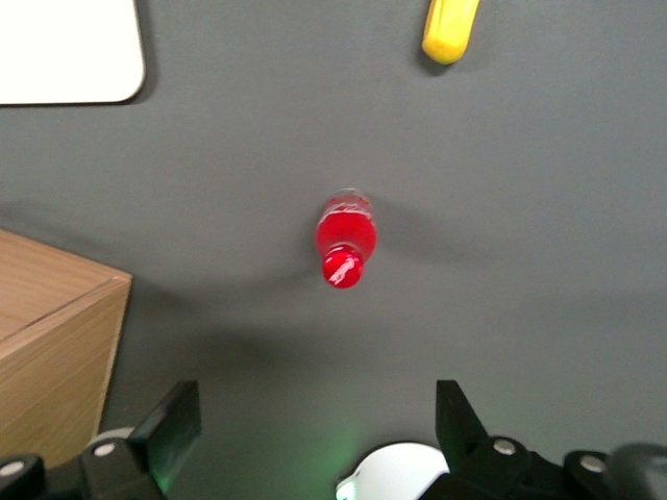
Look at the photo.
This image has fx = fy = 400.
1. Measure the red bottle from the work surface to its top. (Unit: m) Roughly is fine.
0.18 meters
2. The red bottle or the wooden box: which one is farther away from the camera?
the wooden box
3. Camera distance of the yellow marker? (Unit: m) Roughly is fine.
0.34 meters
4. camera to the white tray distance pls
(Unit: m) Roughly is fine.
0.40 meters
